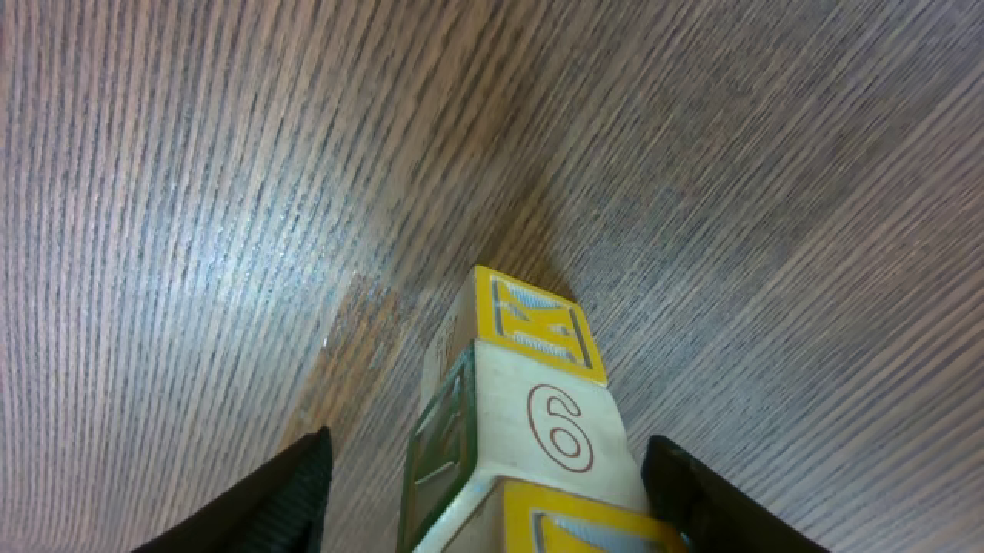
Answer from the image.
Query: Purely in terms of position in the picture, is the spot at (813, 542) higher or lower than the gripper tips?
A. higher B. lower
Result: B.
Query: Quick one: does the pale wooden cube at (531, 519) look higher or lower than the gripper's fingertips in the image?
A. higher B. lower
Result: B.
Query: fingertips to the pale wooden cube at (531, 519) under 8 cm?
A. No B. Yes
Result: B.
